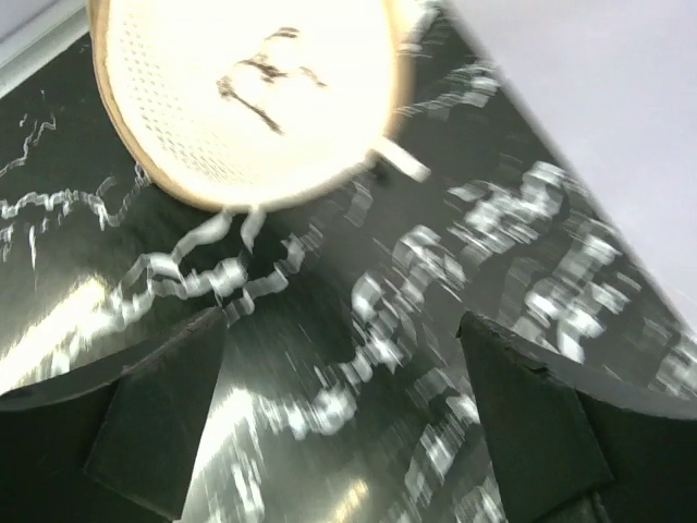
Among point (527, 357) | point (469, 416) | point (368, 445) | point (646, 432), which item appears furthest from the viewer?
point (469, 416)

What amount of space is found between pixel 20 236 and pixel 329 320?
169 millimetres

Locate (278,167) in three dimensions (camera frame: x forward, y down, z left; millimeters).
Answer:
(232, -54, 39)

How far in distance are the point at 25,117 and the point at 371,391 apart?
0.245 meters

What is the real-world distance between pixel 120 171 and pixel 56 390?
18.0cm

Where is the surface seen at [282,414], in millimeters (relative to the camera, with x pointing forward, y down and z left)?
(255, 90, 41)

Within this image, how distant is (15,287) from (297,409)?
0.533 ft

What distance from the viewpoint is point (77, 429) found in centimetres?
7.3

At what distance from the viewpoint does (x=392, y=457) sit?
28.0 centimetres

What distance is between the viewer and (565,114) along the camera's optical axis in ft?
1.022

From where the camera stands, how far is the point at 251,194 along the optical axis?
0.229 m

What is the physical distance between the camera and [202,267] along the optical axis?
0.239m

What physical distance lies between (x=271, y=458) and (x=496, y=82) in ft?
0.985

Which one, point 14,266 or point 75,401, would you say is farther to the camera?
point 14,266

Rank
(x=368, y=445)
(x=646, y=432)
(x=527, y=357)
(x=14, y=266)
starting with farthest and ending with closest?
(x=368, y=445)
(x=14, y=266)
(x=527, y=357)
(x=646, y=432)

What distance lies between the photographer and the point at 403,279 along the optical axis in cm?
28.4

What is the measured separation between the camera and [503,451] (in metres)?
0.110

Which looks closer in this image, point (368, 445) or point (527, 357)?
point (527, 357)

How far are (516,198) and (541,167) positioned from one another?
0.036 meters

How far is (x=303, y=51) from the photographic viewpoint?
0.753 ft

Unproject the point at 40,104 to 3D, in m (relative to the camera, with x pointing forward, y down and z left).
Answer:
(0.213, -0.082, 0.157)

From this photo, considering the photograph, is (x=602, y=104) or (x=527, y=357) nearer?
(x=527, y=357)

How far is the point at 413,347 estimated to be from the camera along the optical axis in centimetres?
28.5
